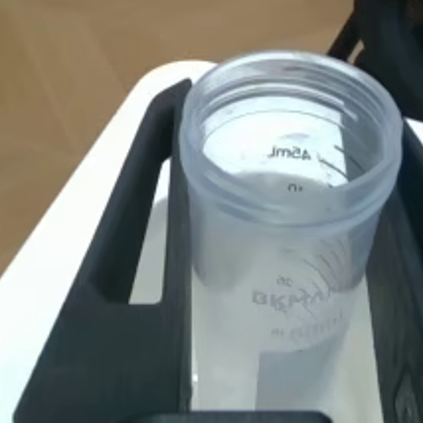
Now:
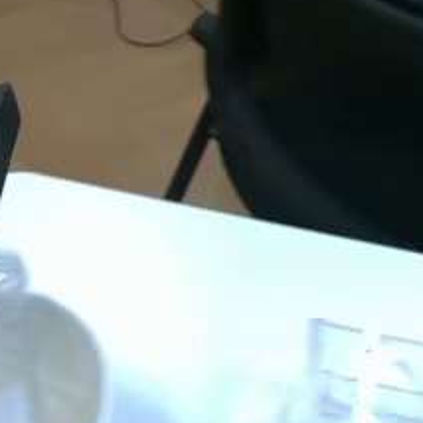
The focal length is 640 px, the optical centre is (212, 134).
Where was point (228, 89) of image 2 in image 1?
[383, 17]
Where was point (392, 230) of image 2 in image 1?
out of view
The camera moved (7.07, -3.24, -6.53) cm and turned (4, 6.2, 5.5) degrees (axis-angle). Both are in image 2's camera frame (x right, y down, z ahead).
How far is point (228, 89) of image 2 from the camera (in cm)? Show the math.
Same point in image 1: (383, 17)
Lens distortion: small
Without the rotation = (383, 17) rotated by (-4, -6.2, -5.5) degrees = (300, 53)
Parallax in x = 300 - 228 = 72 px
Pixels from centre = 300 - 212 = 88 px
Depth = (focal length · move right - pixels from centre · move ahead) / parallax = (640 · 7.07 - 88 · (-6.53)) / 72 = (4524.8 - (-574.64)) / 72 = 5099.44 / 72 = 70.8 cm
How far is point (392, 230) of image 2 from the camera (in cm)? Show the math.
Same point in image 1: out of view, so can't triangulate
Estimated depth ≈ 58.9 cm
